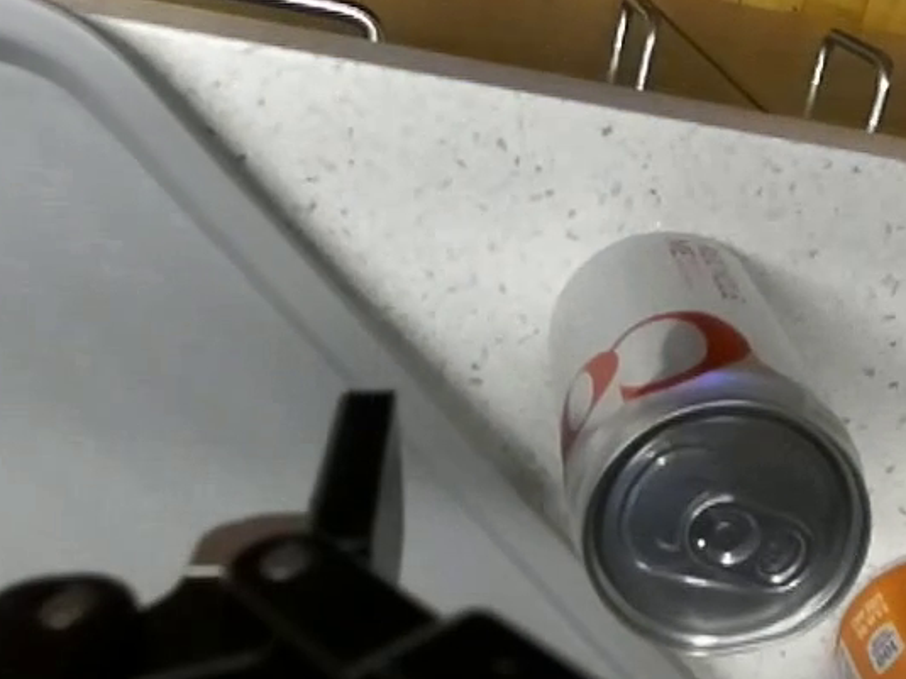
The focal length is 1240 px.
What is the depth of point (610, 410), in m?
0.239
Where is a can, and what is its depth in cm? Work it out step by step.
Pixel: (718, 522)
Endpoints: (566, 504), (805, 388)
Size in the image = √((805 − 566)² + (504 − 388)²) = 266 px
Real size ≈ 5.0 cm
Depth = focal length × real size ÷ size in the image = 1240 × 5.0 ÷ 266 = 23.3 cm
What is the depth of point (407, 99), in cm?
30.5
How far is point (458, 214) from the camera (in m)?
0.315
